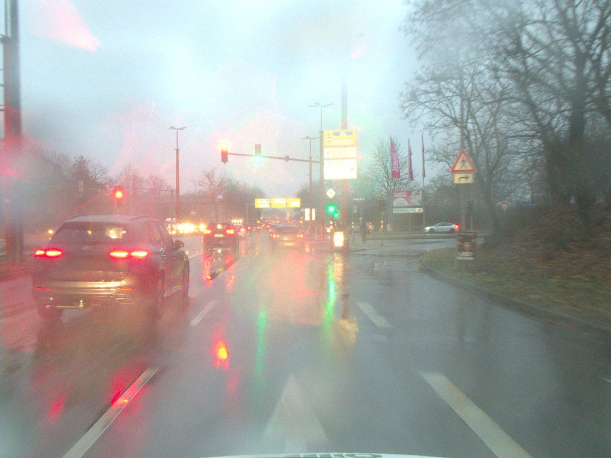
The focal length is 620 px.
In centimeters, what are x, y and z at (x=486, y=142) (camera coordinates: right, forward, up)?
(699, 2384, 320)

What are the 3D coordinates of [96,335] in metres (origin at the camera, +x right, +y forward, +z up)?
(-2.78, 8.16, -1.35)

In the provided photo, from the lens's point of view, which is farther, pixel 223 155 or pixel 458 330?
pixel 223 155

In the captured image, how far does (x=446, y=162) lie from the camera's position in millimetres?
19798

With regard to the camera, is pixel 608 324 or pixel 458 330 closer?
pixel 608 324

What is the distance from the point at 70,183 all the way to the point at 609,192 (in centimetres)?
2091

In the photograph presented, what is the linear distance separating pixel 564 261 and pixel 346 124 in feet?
72.7

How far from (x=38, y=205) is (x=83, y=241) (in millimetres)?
747

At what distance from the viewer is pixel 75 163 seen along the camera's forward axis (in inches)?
341

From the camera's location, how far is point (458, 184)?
1976 cm

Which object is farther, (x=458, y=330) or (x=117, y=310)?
(x=458, y=330)

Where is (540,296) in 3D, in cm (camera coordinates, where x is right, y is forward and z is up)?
(465, 1225, -127)

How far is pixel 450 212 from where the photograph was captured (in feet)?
65.1

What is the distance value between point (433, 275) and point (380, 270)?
1826 cm

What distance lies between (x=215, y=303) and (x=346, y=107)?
27.2 m

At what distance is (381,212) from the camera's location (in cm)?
3798

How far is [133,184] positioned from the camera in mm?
8634

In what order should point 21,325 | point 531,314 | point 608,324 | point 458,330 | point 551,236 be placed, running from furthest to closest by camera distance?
point 551,236 > point 458,330 > point 531,314 > point 608,324 > point 21,325

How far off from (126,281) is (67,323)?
38.5 inches

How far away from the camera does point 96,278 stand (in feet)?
27.6

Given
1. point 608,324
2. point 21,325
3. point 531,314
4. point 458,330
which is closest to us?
point 21,325

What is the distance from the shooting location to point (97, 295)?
8404mm

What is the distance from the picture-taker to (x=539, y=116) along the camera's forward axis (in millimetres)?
20352
